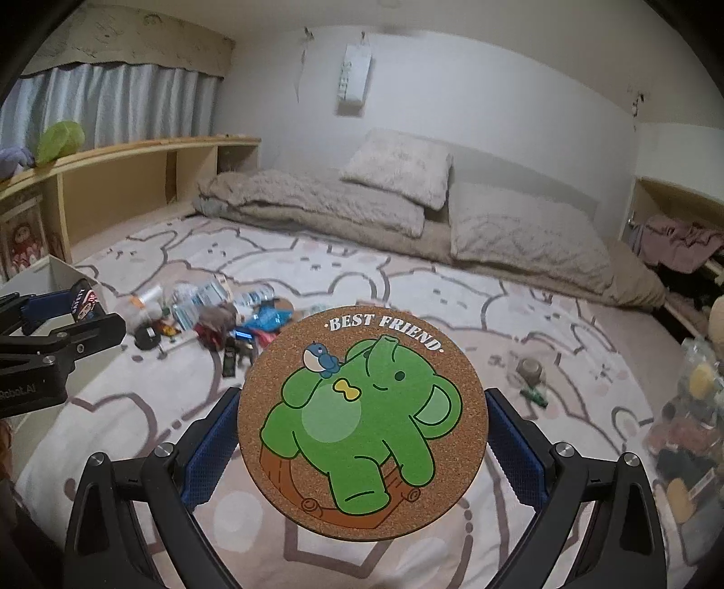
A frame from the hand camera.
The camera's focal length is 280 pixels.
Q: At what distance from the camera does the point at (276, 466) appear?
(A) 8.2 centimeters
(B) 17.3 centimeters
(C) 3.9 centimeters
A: (A) 8.2 centimeters
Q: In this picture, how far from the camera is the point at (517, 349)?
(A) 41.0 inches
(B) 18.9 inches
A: (B) 18.9 inches
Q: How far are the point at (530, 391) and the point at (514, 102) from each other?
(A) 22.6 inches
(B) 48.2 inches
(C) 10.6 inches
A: (B) 48.2 inches
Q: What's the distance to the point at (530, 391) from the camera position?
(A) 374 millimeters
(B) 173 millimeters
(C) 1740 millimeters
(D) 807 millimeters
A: (A) 374 millimeters
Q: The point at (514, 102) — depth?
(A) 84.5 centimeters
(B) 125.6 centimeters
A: (A) 84.5 centimeters
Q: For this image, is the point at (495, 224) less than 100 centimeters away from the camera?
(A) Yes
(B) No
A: (A) Yes
